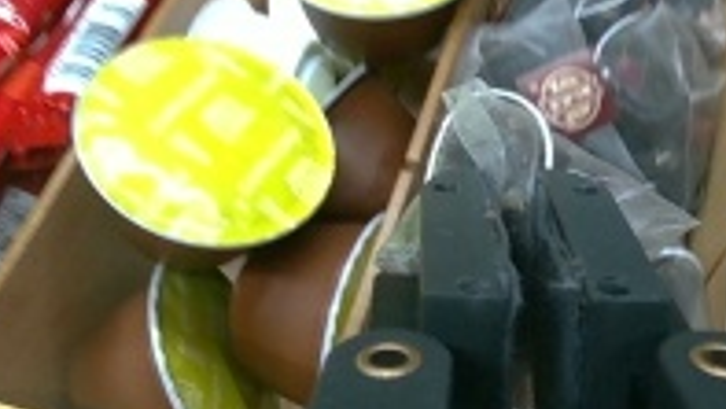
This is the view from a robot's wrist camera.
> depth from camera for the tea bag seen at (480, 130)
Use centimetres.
about 13 cm
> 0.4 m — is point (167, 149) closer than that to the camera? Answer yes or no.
yes
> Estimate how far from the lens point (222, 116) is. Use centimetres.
about 17 cm
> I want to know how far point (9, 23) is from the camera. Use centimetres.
about 20 cm
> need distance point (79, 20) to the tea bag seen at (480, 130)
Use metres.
about 0.12 m
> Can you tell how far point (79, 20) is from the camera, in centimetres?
about 20 cm
